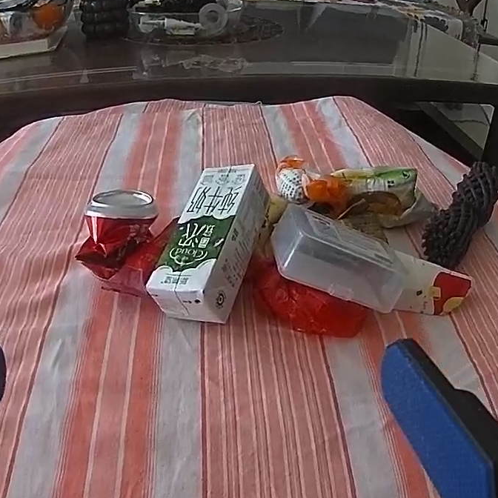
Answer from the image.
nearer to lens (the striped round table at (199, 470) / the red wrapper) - The striped round table.
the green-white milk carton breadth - 0.058 meters.
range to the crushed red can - 0.332 meters.
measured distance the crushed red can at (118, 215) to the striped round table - 0.187 meters.
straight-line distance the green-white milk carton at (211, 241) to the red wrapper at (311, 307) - 0.081 meters.
